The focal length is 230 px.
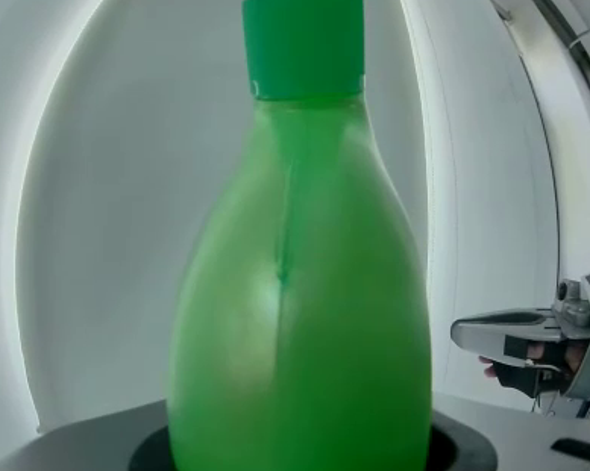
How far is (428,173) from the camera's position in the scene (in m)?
0.427

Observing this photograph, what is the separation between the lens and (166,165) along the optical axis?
339 millimetres

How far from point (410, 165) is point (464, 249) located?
193mm

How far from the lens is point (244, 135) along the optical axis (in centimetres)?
36.7

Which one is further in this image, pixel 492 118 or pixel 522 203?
pixel 492 118

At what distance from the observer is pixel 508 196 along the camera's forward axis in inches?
10.81

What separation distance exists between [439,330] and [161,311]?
0.493 m

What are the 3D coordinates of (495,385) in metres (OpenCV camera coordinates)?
(0.320, 0.230, 0.237)

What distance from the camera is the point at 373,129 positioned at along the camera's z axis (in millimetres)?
410

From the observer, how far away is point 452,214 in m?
0.374

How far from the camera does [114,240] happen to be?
0.312 metres

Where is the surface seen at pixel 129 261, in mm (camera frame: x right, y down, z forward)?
(-255, 32, 314)

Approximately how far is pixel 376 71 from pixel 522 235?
1.393 feet

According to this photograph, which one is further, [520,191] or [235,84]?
[235,84]

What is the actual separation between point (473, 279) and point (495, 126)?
0.268 m

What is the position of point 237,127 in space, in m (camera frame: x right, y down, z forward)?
(-0.095, -0.178, 0.365)

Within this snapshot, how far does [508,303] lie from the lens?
251mm

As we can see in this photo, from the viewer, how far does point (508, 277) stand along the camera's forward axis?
0.259 meters

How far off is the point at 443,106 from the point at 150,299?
64.3 centimetres

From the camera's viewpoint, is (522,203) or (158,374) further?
(158,374)

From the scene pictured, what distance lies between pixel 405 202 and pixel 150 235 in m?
0.443
